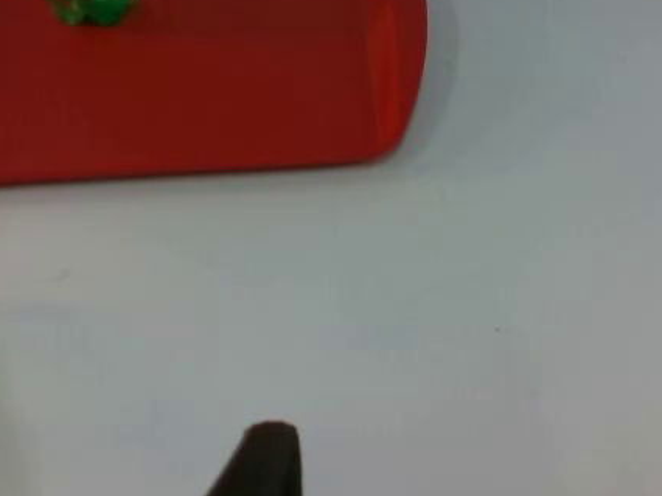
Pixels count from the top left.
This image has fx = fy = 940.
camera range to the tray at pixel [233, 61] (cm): 58.9
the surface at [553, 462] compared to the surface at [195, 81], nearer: surface at [553, 462]
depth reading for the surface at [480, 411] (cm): 43.4
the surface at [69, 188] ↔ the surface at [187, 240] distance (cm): 8.0
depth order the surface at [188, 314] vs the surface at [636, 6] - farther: surface at [636, 6]
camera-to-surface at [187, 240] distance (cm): 50.4
